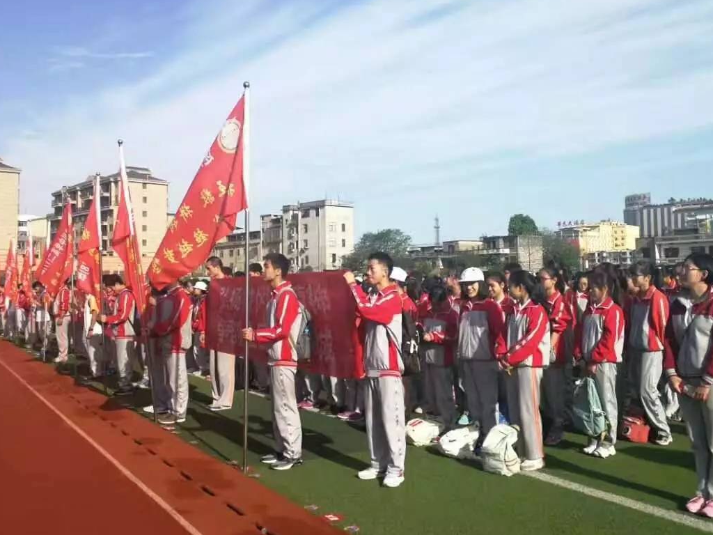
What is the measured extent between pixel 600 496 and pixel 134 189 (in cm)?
7497

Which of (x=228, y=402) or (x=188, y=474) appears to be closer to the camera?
(x=188, y=474)

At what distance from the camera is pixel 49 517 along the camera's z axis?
5.76 m

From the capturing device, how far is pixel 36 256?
2732 centimetres

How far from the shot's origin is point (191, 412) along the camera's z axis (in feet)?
34.2

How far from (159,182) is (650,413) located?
76.2m

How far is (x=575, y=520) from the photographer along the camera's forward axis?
517cm

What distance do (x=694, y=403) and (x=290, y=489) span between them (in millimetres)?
3529

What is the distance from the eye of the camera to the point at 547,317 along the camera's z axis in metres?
6.72

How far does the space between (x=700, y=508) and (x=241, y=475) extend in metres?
4.09

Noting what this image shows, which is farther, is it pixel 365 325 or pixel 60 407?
pixel 60 407

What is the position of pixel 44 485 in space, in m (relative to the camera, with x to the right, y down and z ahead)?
(-2.95, 2.06, 6.67)

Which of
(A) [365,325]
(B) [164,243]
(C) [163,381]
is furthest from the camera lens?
(C) [163,381]

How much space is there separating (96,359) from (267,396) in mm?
5012

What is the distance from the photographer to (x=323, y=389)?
429 inches

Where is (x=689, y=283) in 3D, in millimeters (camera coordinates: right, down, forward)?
(2663, 126, 5390)

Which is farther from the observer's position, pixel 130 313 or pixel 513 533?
pixel 130 313

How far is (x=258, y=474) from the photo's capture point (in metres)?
6.87

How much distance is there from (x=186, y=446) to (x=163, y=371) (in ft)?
7.40

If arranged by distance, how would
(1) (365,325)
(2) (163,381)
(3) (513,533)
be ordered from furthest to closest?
(2) (163,381) > (1) (365,325) > (3) (513,533)

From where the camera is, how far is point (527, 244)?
60.2m

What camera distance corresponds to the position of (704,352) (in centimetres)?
519

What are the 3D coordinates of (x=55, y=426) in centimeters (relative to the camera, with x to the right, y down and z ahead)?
(-402, 212, 939)
